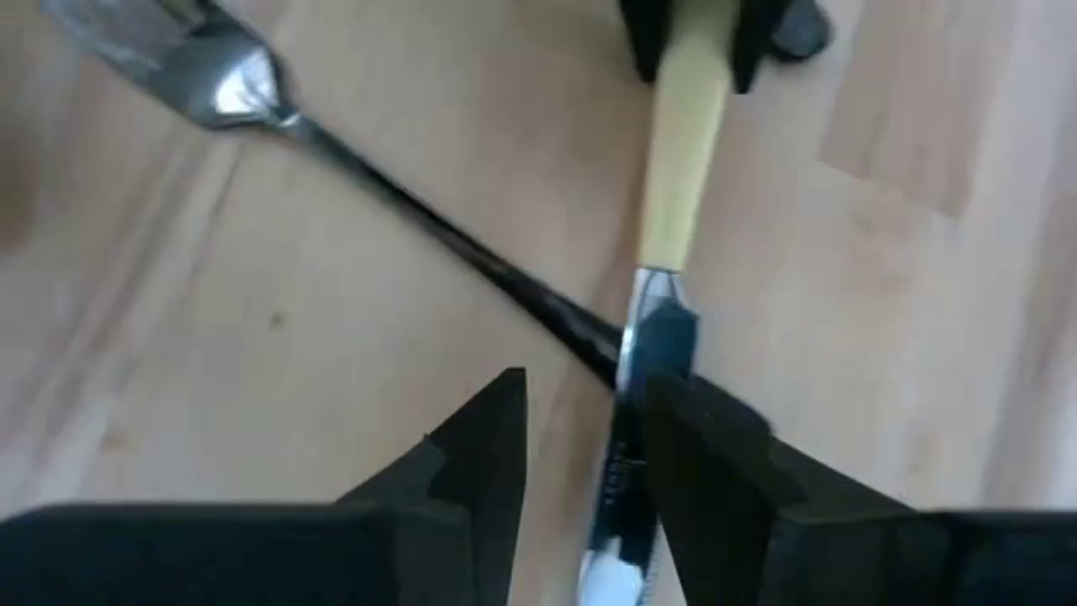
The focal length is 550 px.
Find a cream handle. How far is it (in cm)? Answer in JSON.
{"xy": [694, 73], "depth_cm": 12.5}
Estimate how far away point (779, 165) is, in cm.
14.2
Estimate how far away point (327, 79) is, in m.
0.13
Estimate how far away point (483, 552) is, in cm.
6.0
